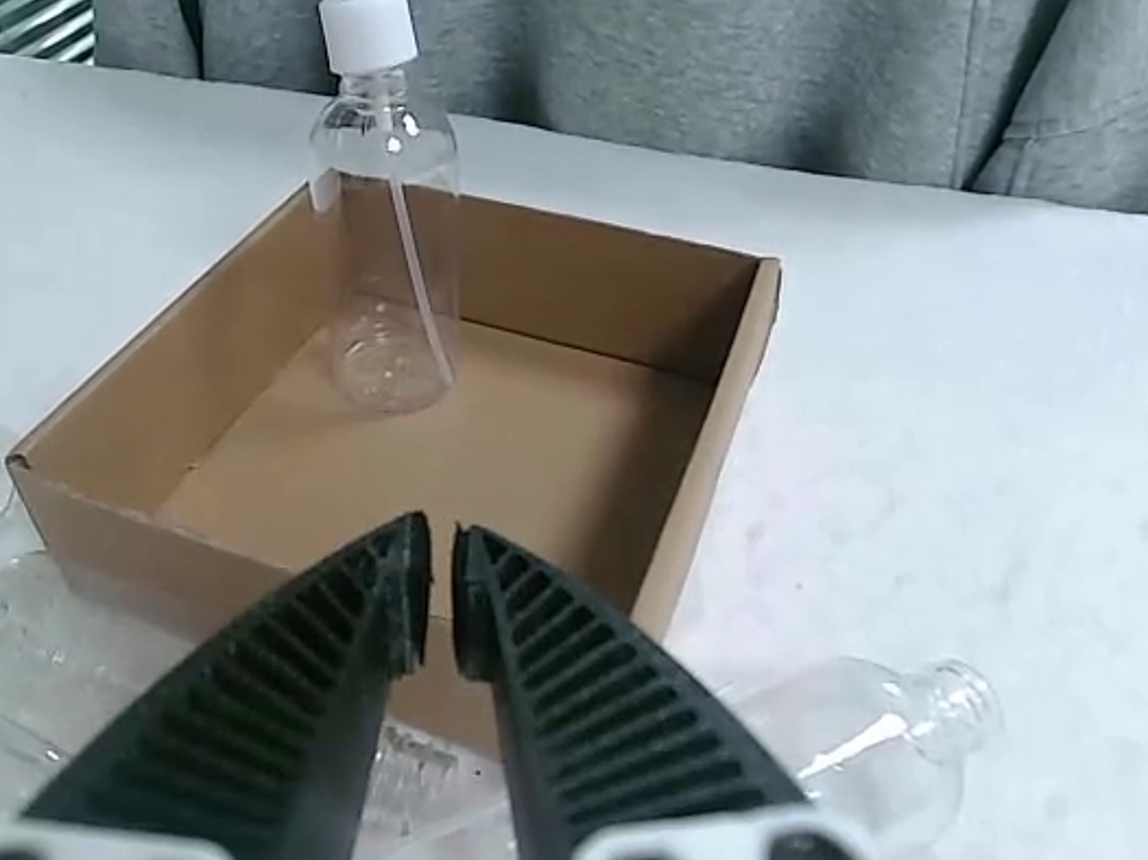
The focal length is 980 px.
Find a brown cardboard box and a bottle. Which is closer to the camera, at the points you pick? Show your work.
Brown cardboard box: pixel (208, 463), depth ~ 29.1 cm
Bottle: pixel (383, 140), depth ~ 25.7 cm
Compare the depths: 25.7 < 29.1
Answer: bottle
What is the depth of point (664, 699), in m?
0.098
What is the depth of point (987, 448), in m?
0.298
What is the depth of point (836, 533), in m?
0.273
